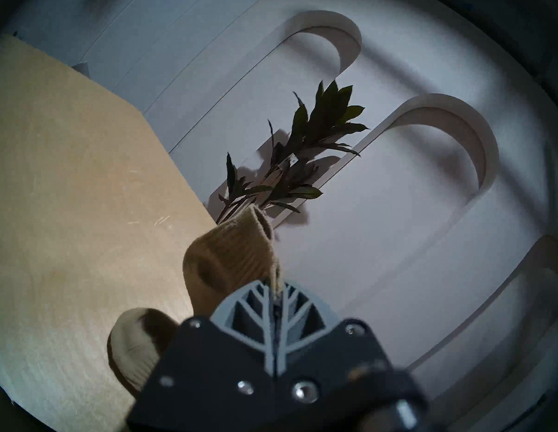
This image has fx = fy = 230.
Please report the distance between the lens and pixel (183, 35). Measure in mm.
1692 millimeters
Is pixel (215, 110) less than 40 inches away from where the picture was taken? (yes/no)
no
